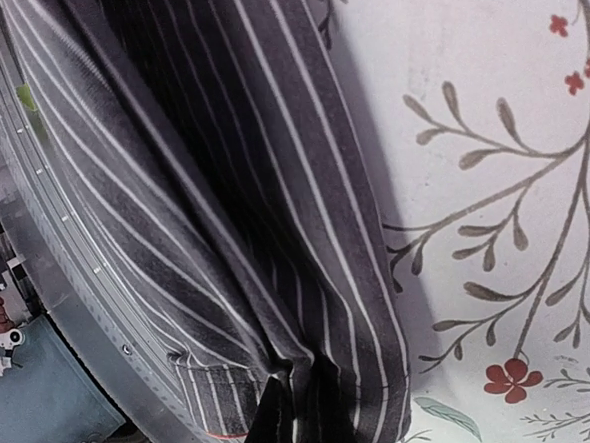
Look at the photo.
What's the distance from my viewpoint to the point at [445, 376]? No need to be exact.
Approximately 9 cm.

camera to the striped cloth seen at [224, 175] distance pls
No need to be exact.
Roughly 8 cm.

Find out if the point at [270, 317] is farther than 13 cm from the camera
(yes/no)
no

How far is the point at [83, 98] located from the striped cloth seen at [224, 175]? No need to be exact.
Straight line: 4 cm.

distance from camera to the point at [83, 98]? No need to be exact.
Looks like 6 cm.

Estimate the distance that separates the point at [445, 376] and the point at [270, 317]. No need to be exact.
Roughly 5 cm in a straight line.

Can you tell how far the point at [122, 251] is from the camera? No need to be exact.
The point at [122, 251] sits about 8 cm away.

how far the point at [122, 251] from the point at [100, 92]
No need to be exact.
They're about 4 cm apart.

